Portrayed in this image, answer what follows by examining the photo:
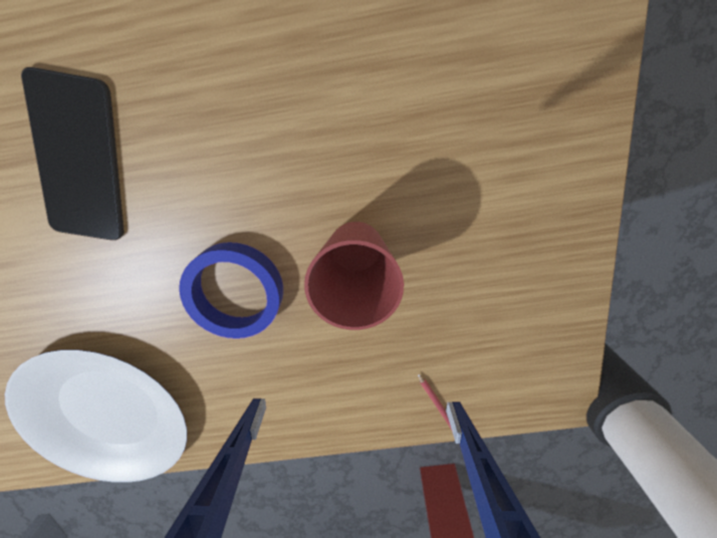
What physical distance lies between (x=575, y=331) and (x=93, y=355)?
1.758 feet

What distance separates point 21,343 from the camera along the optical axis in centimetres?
41.6

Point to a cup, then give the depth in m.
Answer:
(354, 279), 0.358 m

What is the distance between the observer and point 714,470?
332 millimetres

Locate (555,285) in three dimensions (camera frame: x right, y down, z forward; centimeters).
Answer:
(20.9, 1.7, 38.1)

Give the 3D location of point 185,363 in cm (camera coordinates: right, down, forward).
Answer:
(-20.5, 11.2, 42.5)

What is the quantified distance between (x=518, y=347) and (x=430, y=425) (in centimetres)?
15.3

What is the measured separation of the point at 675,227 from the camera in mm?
1115

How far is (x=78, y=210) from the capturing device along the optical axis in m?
0.344

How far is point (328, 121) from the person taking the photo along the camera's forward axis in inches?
12.53

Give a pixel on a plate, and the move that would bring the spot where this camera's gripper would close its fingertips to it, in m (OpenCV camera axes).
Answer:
(96,415), offset (-0.332, 0.126, 0.296)

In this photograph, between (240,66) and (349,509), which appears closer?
(240,66)

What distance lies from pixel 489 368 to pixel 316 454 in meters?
0.258

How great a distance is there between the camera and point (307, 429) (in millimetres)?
466

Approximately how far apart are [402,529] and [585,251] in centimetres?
185.5

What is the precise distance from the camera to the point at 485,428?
1.519ft

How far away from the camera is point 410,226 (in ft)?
1.169

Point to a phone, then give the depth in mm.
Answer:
[75, 151], 323 mm

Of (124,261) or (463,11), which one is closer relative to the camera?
(463,11)

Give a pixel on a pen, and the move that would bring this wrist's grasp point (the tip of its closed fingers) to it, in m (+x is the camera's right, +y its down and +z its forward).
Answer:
(434,400), offset (0.093, 0.099, 0.276)

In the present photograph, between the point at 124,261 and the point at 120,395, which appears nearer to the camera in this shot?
the point at 124,261
